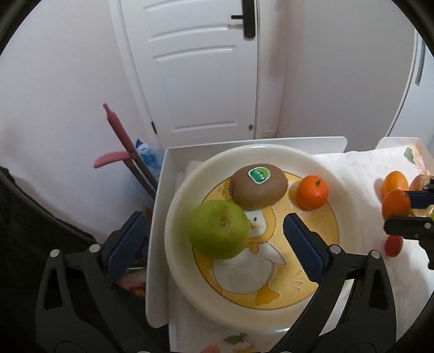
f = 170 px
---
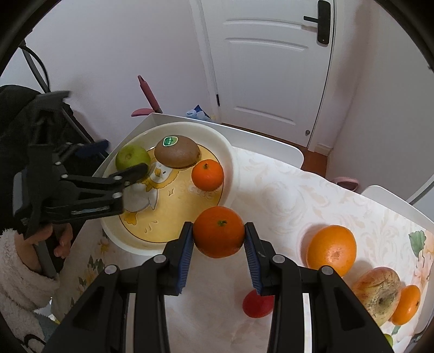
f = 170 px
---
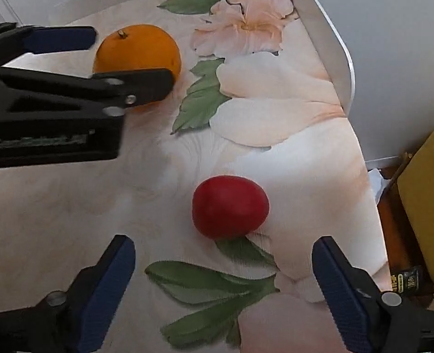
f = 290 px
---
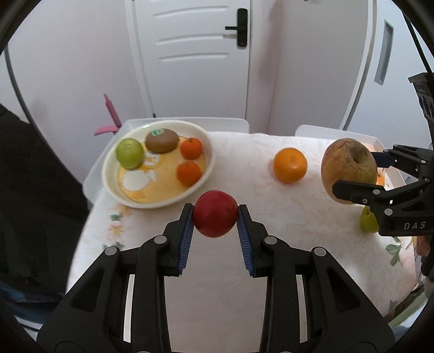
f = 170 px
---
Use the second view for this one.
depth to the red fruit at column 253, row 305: 4.7in
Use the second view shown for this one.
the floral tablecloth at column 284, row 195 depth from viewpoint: 7.7in
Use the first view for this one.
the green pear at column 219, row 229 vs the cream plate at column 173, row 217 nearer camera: The green pear
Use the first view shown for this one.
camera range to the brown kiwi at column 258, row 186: 5.9in
